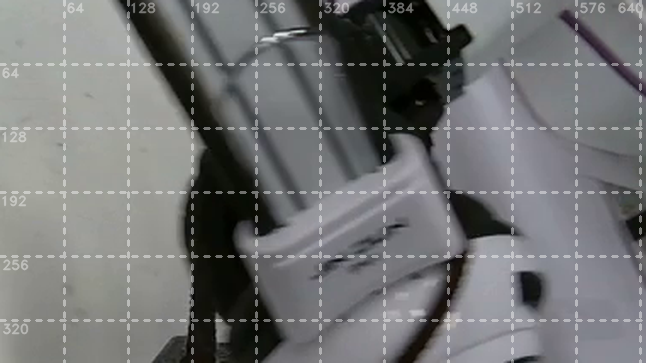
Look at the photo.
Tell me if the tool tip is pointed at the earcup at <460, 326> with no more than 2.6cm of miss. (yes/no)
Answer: no
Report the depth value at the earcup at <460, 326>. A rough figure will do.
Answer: About 16cm.
